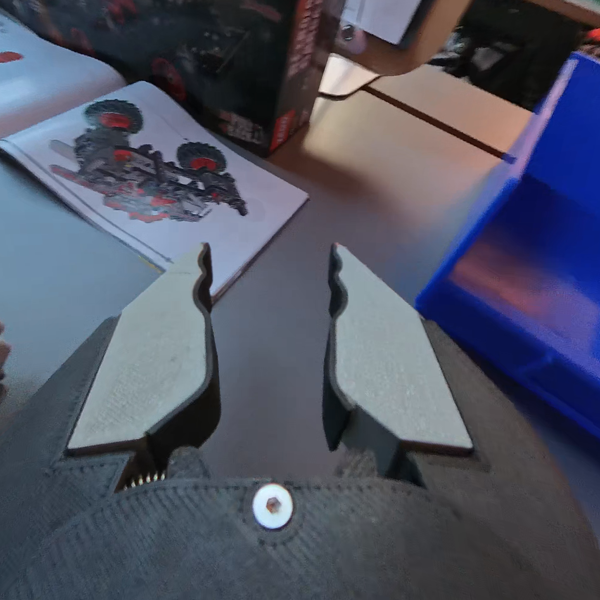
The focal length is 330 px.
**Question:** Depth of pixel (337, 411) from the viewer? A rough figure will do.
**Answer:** ~0.07 metres.

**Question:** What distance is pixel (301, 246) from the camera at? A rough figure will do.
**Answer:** ~0.24 metres.

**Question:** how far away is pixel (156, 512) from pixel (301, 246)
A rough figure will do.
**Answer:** ~0.20 metres.

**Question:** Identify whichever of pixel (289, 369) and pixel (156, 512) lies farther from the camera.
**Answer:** Pixel (289, 369).

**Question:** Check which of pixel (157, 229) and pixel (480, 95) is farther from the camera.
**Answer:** Pixel (480, 95).

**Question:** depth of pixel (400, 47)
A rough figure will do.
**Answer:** ~0.29 metres.

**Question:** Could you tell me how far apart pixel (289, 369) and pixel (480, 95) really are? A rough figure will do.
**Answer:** ~0.50 metres.

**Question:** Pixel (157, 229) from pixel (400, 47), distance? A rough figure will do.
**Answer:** ~0.26 metres.

